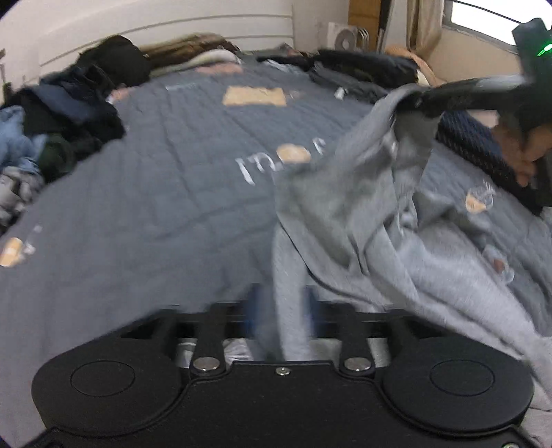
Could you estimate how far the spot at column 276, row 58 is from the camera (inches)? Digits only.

43.2

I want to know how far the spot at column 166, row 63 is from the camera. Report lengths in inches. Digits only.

38.9

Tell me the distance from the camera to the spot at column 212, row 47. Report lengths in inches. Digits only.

44.6

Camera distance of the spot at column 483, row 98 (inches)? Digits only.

5.1

